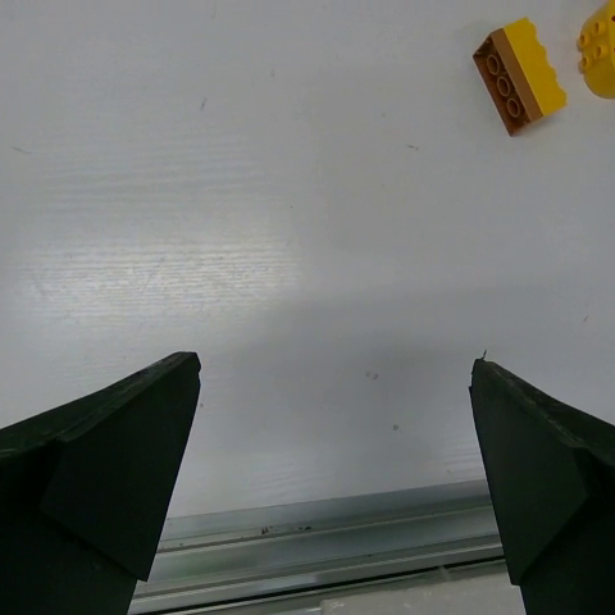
Estimate the distance from the camera to the yellow-orange brick located at (x=520, y=76). Give it in mm. Reply in plain English.
In this image, the depth of the yellow-orange brick located at (x=520, y=76) is roughly 327 millimetres.
The yellow-orange brick located at (x=520, y=76): how wide? Give it in mm. Reply in plain English.
The yellow-orange brick located at (x=520, y=76) measures 41 millimetres across.
How much distance separates the camera from the metal rail located at (x=327, y=545)? Give it in mm. Reply in plain English.
The camera is separated from the metal rail located at (x=327, y=545) by 354 millimetres.
